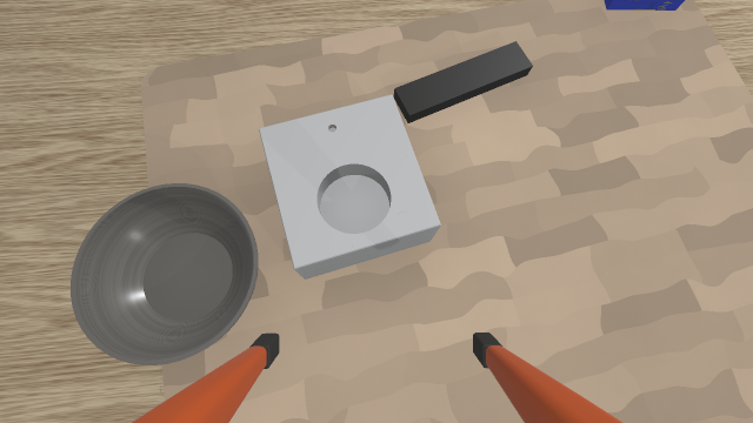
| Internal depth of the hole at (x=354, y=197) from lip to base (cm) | 1.5 |
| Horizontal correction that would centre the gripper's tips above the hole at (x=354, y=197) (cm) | 7.0 |
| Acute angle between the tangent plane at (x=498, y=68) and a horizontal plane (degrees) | 0 |
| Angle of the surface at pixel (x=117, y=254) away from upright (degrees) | 40 |
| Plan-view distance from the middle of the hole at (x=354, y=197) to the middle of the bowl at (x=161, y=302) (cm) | 9.9 |
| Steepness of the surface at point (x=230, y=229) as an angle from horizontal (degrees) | 47 |
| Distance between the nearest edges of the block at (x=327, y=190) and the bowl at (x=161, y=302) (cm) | 1.6 |
